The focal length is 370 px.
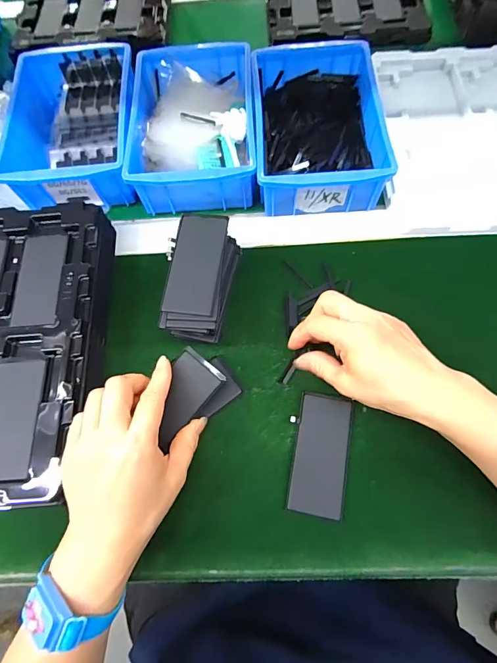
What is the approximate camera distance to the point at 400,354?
0.273 metres

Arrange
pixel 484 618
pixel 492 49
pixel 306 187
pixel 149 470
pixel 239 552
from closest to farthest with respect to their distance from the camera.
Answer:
pixel 149 470 → pixel 239 552 → pixel 306 187 → pixel 492 49 → pixel 484 618

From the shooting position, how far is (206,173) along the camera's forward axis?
1.168 feet

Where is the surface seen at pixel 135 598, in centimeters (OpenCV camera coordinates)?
(-15.0, 35.5, 48.9)

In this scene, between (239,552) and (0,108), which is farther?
(0,108)

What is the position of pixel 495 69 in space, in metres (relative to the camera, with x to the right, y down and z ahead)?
(0.319, -0.339, 0.477)

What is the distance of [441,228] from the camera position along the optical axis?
0.382 m

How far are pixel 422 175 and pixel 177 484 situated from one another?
1.344 feet

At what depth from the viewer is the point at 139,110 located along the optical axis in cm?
40.8

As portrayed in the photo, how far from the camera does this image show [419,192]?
1.341ft

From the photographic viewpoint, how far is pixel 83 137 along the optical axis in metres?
0.429

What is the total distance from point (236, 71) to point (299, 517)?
0.496 m

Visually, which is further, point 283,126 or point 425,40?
point 425,40

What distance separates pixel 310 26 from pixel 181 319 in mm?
486

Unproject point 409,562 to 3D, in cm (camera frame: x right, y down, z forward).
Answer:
(12.2, 17.6, 28.1)

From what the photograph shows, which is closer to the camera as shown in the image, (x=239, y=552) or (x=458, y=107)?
(x=239, y=552)

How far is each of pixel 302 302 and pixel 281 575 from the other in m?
0.233

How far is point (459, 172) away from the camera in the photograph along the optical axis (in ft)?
1.361

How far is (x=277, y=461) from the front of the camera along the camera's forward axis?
312 millimetres

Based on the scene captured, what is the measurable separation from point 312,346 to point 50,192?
32.5cm

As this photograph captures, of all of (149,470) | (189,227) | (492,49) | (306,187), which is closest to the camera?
(149,470)

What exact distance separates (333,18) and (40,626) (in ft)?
2.416

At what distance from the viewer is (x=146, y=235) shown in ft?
1.386
